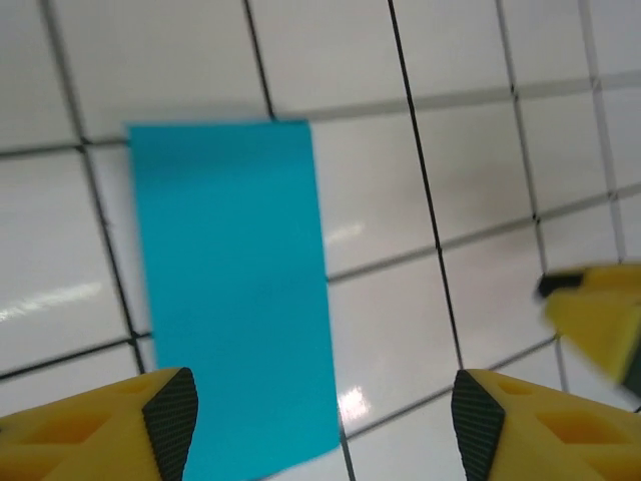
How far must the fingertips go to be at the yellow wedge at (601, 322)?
12.9 centimeters

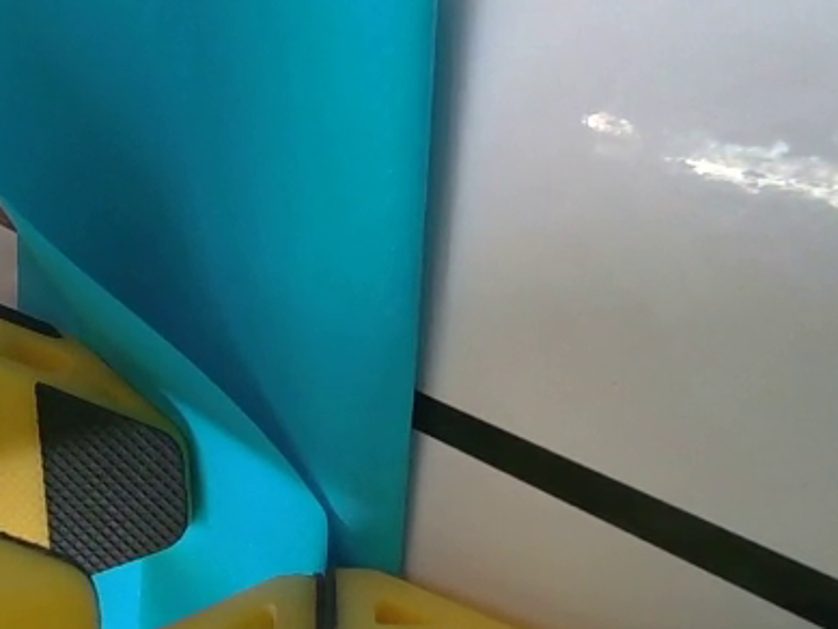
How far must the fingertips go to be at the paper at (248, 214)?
4.6 centimeters

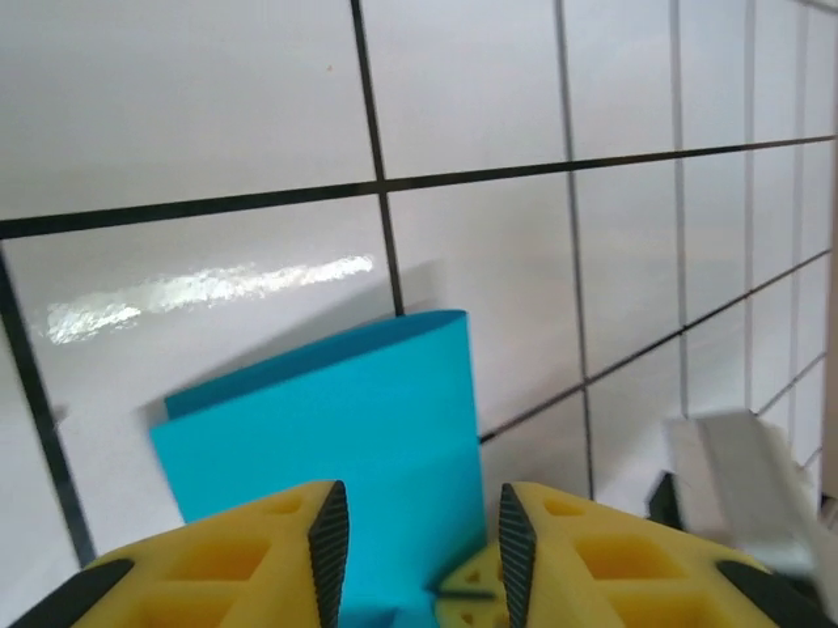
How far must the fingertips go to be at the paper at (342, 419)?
6.2 centimeters

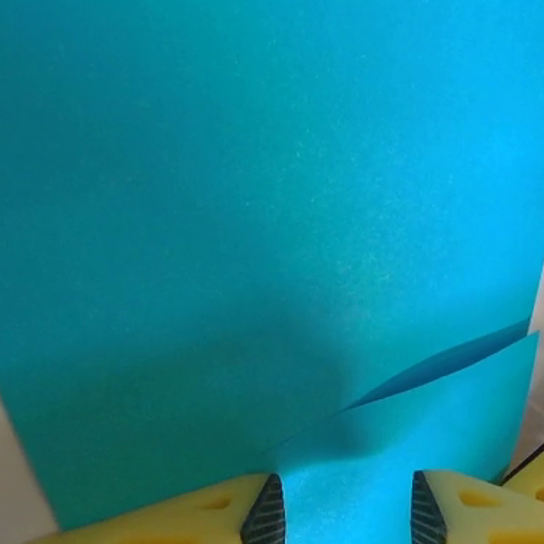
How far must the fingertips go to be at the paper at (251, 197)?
5.1 centimeters

